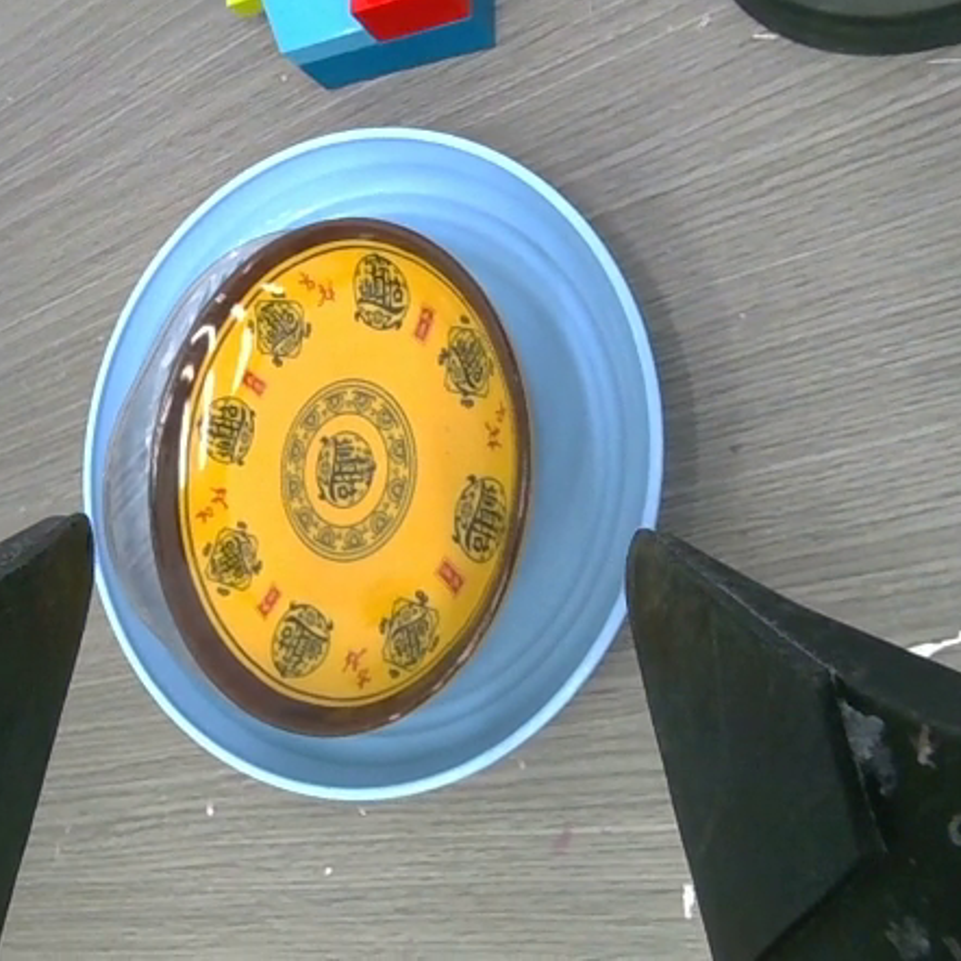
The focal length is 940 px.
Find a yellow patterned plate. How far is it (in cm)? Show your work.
Location: (342, 451)
Endpoints: (341, 220), (341, 733)
Span in pixels = 733 - 220 = 513 px
Actual span: about 14.8 cm
Distance = focal length * actual span / span in pixels = 940 * 14.8 / 513 = 27.1 cm
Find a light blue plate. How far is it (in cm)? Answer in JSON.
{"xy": [420, 179], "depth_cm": 27.9}
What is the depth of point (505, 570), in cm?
22.9
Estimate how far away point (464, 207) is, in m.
0.272
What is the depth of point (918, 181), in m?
0.234
